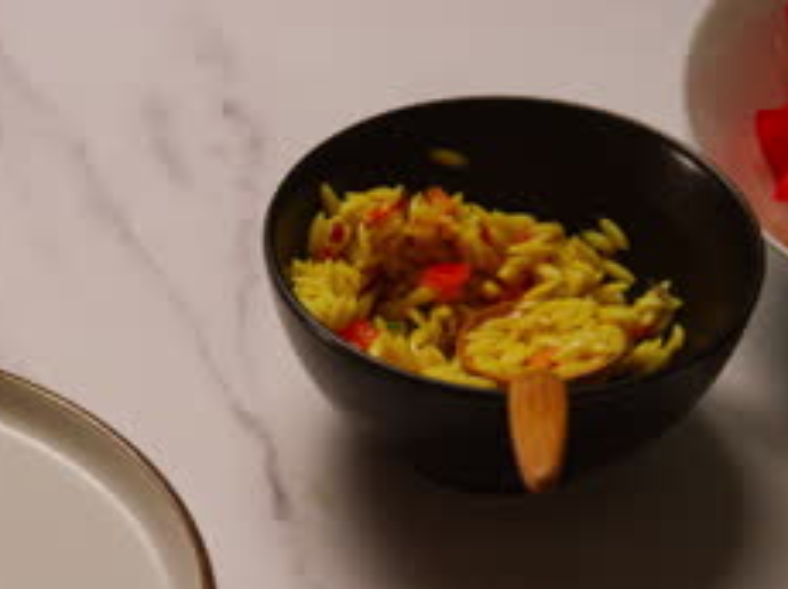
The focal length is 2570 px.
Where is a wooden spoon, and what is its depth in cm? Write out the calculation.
Location: (539, 374)
Edge pixels: (539, 303), (539, 491)
Size in pixels = 491 - 303 = 188 px
Actual size ≈ 6.1 cm
Distance from the camera = focal length × actual size / size in pixels = 2570 × 6.1 / 188 = 83.4 cm
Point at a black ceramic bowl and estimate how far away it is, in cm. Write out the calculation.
Location: (539, 186)
Edge pixels: (272, 285), (762, 255)
Size in pixels = √((762 - 272)² + (285 - 255)²) = 491 px
Actual size ≈ 16.8 cm
Distance from the camera = focal length × actual size / size in pixels = 2570 × 16.8 / 491 = 87.9 cm
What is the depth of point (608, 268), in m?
0.893
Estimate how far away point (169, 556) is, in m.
0.816
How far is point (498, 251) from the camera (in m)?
0.886
